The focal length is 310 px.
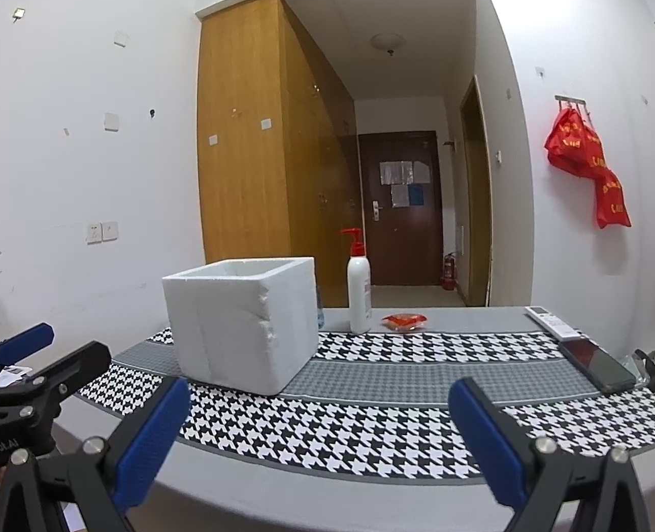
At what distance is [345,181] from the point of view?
3171 mm

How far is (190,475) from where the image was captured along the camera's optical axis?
0.231 m

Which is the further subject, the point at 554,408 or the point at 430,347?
the point at 430,347

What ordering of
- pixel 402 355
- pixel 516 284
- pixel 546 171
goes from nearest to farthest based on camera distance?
pixel 402 355 < pixel 546 171 < pixel 516 284

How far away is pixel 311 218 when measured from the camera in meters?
2.062

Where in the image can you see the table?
(368, 511)

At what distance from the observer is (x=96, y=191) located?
1065 millimetres

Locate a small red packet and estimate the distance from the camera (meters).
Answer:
[404,321], 0.582 meters

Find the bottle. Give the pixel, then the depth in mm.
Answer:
[360,293], 575 mm

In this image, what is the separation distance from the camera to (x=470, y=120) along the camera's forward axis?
250.5 cm

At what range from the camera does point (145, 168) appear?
1.353m

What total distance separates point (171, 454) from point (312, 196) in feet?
6.436

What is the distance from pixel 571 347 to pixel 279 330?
0.476 m

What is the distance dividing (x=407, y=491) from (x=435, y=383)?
7.67 inches

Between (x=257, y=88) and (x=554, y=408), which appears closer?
(x=554, y=408)

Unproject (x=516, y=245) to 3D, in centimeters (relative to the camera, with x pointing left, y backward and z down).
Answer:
(-106.0, -151.5, -13.3)

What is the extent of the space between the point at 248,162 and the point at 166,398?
1.765 m

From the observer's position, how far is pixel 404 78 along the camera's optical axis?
3076 mm

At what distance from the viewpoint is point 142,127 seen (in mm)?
1298

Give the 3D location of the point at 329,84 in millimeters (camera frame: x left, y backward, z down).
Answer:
(-28, -2614, -1739)
